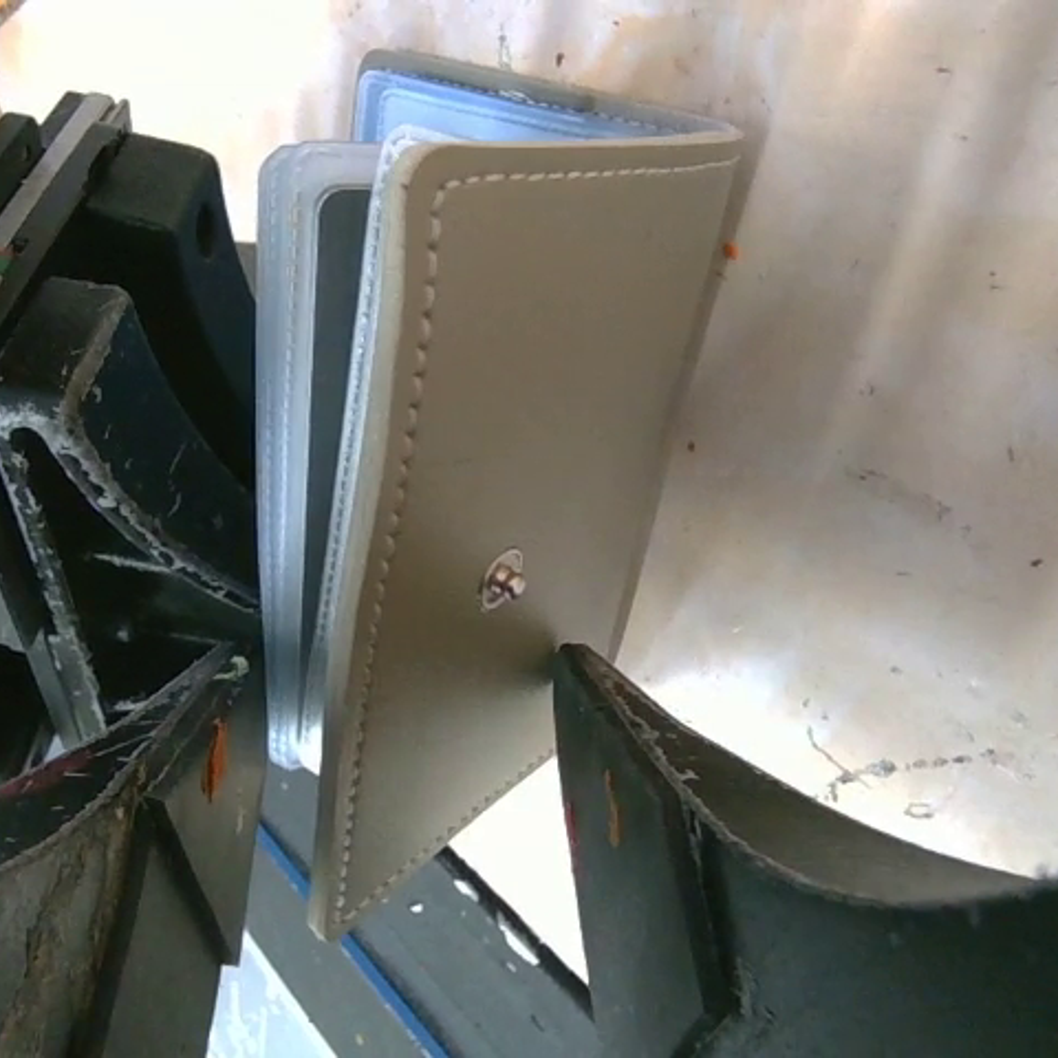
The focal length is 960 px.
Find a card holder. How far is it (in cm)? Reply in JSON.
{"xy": [479, 336], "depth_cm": 10.5}
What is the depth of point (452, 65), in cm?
16.9
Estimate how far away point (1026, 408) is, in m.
0.115
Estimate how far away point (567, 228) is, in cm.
10.8
